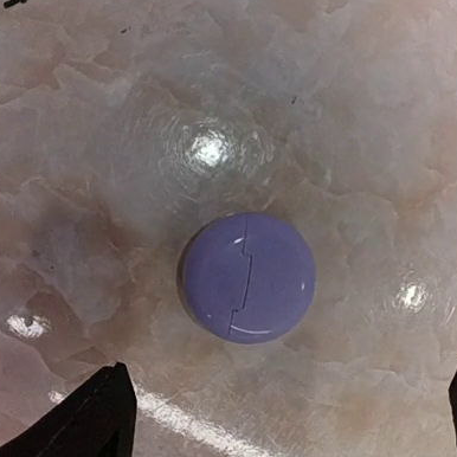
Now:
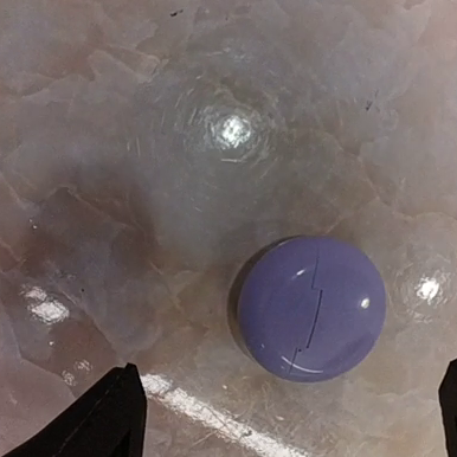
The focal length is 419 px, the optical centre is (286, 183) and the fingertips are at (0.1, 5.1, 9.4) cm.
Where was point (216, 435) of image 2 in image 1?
[174, 401]
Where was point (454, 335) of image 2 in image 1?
[393, 306]
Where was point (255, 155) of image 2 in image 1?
[195, 146]
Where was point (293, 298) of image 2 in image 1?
[227, 265]
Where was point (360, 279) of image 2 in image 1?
[289, 250]
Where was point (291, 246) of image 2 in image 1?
[227, 220]
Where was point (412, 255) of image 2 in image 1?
[343, 230]
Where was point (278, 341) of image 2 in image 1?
[218, 305]
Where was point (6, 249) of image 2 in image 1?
out of view
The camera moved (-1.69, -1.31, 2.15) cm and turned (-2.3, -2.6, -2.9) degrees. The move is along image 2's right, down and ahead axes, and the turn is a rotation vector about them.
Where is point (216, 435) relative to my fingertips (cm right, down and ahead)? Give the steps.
Same point in image 1: (174, 401)
Lens distortion: too large to triangulate
Depth ≈ 13.4 cm
Right of the camera ≈ -2.6 cm
Down from the camera ≈ 9.3 cm
From the fingertips = (right, down, depth) - fingertips = (-2.6, 9.3, 13.4) - (0.1, 5.1, 9.4) = (-2.7, 4.2, 4.0) cm
Between the fingers? no
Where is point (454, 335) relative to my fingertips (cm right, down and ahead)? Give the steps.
Same point in image 1: (393, 306)
Lens distortion: too large to triangulate
Depth ≈ 16.1 cm
Right of the camera ≈ 7.1 cm
Down from the camera ≈ 6.5 cm
From the fingertips = (right, down, depth) - fingertips = (7.1, 6.5, 16.1) - (0.1, 5.1, 9.4) = (7.0, 1.4, 6.7) cm
Between the fingers? no
